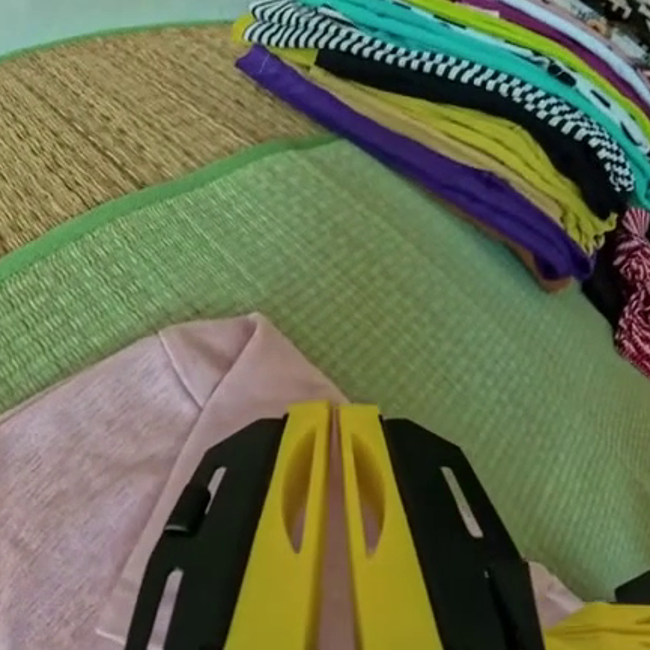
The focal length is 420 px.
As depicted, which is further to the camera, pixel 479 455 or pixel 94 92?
pixel 94 92

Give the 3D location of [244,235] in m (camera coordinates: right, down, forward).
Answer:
(-0.060, -0.068, 0.317)

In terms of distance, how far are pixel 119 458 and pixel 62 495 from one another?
34 millimetres

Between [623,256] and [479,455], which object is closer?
[479,455]

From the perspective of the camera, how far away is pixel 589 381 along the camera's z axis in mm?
394

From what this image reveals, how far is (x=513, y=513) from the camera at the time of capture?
0.866 ft

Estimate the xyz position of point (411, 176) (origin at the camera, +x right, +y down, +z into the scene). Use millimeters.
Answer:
(91, -162, 445)

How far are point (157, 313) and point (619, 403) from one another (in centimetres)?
46.3

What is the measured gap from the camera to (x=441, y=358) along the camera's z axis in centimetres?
32.0

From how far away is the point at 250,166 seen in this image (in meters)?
0.37

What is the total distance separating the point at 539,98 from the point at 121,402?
0.42 m

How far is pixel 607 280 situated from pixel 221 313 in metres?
0.52

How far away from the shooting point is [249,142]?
15.30 inches

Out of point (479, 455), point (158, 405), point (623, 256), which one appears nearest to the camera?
point (158, 405)

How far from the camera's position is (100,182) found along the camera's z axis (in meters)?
0.30

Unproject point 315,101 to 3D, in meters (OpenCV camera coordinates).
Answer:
(-0.011, -0.245, 0.438)

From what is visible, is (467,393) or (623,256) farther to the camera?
(623,256)

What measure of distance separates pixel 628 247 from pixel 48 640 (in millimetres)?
762

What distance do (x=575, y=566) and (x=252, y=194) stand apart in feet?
1.30

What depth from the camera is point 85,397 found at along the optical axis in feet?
0.65

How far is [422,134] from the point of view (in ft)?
1.38

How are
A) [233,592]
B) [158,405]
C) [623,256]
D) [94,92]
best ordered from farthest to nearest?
1. [623,256]
2. [94,92]
3. [158,405]
4. [233,592]

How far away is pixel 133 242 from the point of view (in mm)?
276
